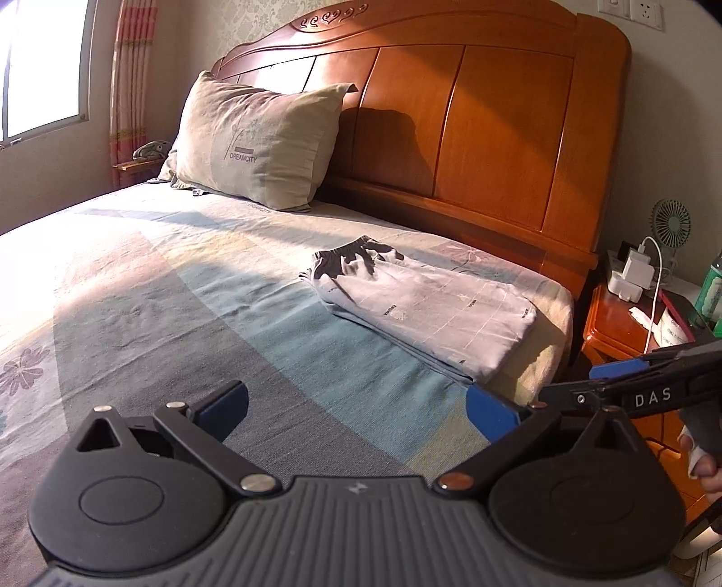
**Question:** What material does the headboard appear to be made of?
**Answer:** Wood

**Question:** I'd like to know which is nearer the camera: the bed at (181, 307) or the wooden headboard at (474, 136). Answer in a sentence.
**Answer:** In this photo, of the bed at (181, 307) and the wooden headboard at (474, 136), the one closer to the camera is the bed.

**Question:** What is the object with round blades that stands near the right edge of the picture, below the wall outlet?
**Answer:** It is a small fan.

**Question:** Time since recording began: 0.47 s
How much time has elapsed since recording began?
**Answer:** 0.47 s

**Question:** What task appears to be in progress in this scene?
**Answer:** Fabric items on a bed appear to be being folded or tidied with a hand-held gripper.

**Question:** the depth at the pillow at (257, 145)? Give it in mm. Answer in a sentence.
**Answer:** Judging by eye, the pillow at (257, 145) is 761 mm from the camera.

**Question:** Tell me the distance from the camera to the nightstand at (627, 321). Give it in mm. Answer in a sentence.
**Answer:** Seen from the camera, the nightstand at (627, 321) lies at a depth of 418 mm.

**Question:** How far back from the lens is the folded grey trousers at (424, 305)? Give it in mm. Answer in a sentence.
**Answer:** The depth of the folded grey trousers at (424, 305) is 443 mm.

